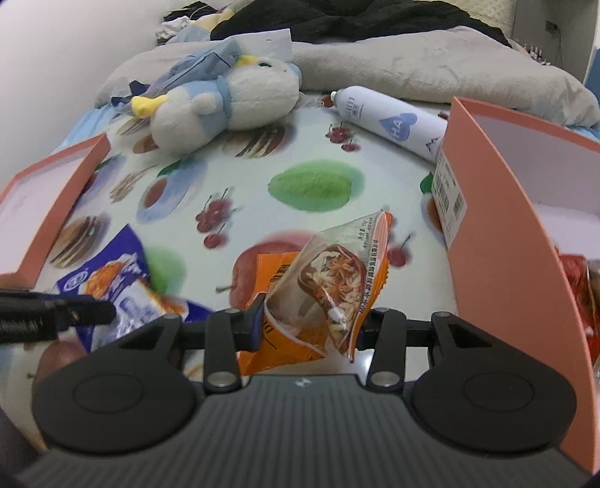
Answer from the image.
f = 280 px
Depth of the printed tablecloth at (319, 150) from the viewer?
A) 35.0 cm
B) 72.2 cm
A
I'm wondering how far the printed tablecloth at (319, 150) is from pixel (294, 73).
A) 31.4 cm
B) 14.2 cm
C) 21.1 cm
B
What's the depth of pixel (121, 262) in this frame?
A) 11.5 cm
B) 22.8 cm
B
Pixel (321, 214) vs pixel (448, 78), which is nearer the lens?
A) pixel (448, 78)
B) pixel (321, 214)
B
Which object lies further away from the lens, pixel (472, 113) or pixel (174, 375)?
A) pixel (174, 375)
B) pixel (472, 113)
B
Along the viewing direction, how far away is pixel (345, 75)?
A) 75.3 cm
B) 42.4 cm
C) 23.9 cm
B
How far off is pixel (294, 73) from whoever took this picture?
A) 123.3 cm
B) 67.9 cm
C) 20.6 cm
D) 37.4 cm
D
